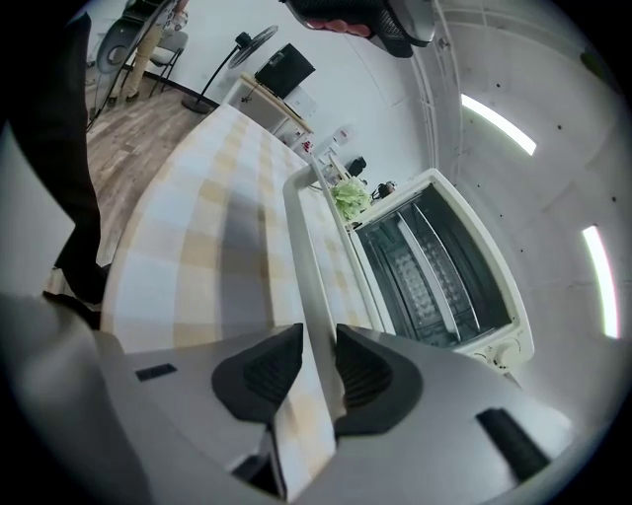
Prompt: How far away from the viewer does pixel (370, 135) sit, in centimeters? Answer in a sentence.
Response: Pixel (370, 135) appears at a camera distance of 255.9 cm.

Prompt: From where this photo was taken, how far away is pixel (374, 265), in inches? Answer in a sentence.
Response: The depth of pixel (374, 265) is 13.6 in.

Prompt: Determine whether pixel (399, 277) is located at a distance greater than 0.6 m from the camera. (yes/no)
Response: No

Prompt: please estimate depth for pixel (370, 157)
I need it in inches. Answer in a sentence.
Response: From where the picture was taken, pixel (370, 157) is about 119.3 in away.

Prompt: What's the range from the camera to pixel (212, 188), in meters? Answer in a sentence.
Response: The range from the camera to pixel (212, 188) is 0.136 m.

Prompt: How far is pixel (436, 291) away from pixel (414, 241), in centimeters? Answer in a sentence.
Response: The distance separating pixel (436, 291) and pixel (414, 241) is roughly 11.6 cm.

